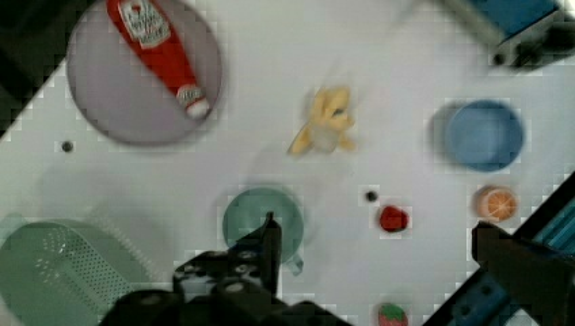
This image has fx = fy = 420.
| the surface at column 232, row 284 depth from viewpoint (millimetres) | 104 |
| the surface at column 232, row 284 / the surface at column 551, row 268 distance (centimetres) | 9.1 |
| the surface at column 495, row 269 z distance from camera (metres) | 0.153 |
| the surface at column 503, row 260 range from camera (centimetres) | 14.7 |
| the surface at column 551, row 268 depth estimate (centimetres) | 12.1 |
